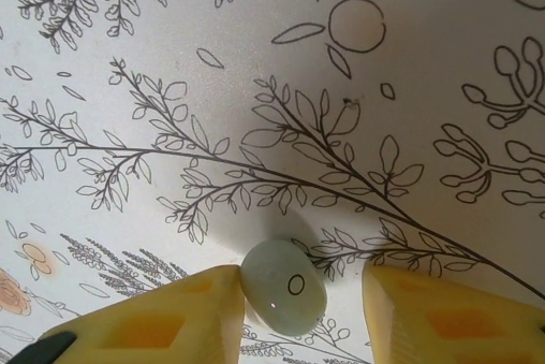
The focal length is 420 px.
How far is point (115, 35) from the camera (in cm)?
8.1
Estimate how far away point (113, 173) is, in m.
0.101
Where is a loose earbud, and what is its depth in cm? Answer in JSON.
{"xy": [283, 285], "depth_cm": 8.8}
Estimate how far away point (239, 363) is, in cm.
12.7
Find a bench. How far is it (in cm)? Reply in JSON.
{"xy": [438, 27], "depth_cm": 6.1}
